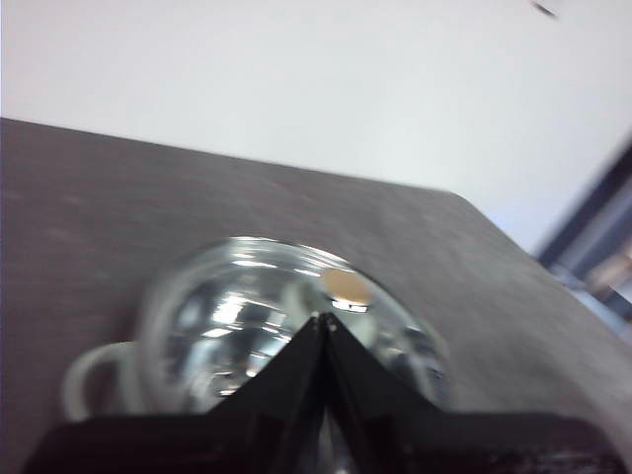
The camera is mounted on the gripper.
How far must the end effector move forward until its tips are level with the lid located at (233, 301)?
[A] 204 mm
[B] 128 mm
A
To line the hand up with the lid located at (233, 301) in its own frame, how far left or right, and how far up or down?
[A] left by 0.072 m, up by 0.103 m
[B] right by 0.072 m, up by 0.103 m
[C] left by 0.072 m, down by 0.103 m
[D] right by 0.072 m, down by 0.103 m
C
